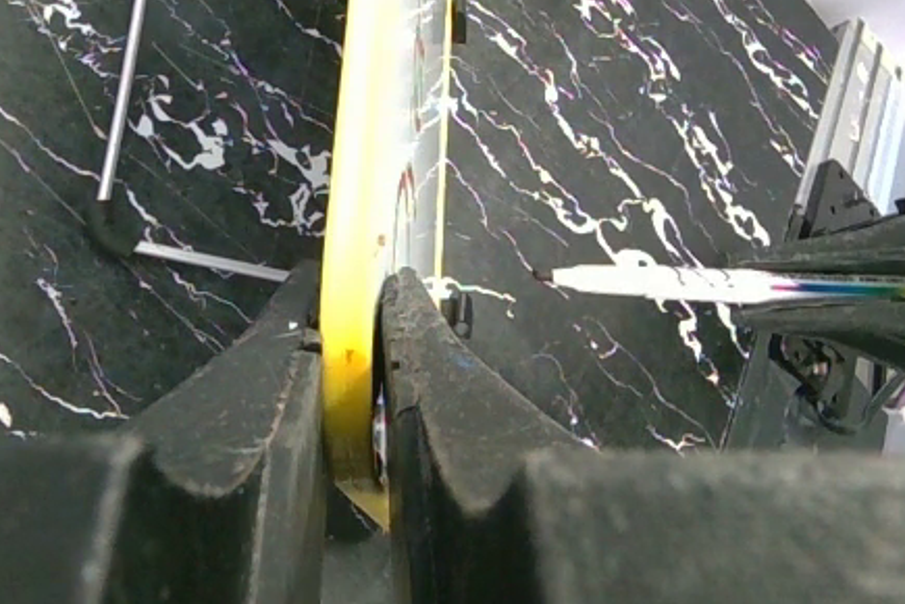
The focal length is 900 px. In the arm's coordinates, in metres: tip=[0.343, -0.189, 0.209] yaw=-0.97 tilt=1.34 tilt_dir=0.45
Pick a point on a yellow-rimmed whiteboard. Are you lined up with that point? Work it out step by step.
Yellow-rimmed whiteboard: pixel (392, 115)
Going straight down, the gripper lands at: (27, 426)
Offset right in the picture ≈ -0.013 m, ignoring height (the point only appears right of the landing spot because of the viewpoint)
Offset up in the picture ≈ 0.013 m
Picture right, in the arm's axes = (cos(yaw), sin(yaw)) = (cos(-0.97), sin(-0.97)) = (0.565, -0.825)
Picture up, in the arm's axes = (-sin(yaw), cos(yaw)) = (0.825, 0.565)
Move = offset right × picture right + offset up × picture up = -0.013 × (0.565, -0.825) + 0.013 × (0.825, 0.565) = (0.003, 0.018) m
New position = tip + move = (0.343, -0.189) + (0.003, 0.018) = (0.346, -0.171) m
Distance to move = √(0.003² + 0.018²) = 0.018 m
Lined up (within 0.02 m)? 0.018 < 0.02, so yes
